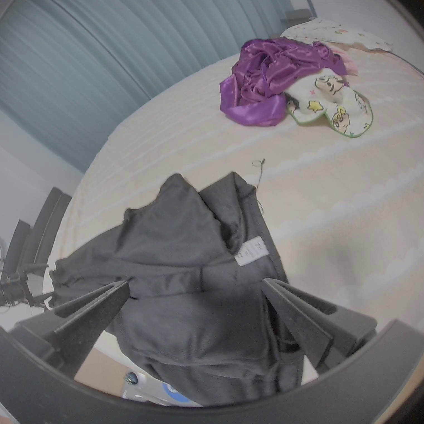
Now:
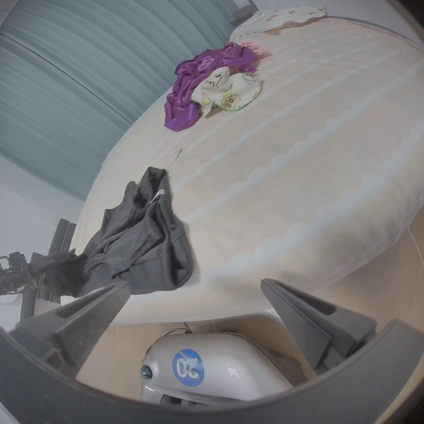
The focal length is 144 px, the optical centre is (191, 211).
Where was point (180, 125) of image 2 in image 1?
[253, 119]
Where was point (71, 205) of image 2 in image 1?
[68, 174]
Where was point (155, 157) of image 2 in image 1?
[205, 152]
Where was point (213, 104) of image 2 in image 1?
[324, 114]
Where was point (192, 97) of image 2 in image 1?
[291, 90]
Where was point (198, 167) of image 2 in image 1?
[312, 215]
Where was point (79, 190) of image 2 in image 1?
[80, 160]
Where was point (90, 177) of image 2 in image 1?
[93, 148]
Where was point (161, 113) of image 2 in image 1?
[199, 93]
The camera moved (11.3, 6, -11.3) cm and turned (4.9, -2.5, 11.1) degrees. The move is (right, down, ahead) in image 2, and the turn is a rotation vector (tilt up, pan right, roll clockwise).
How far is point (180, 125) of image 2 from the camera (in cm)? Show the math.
Match in image 1: (253, 119)
Lens distortion: too large to triangulate
Depth by eye ≈ 33.1 cm
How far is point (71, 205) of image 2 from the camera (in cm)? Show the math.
Match in image 1: (68, 174)
Lens distortion: too large to triangulate
Depth by eye ≈ 194.0 cm
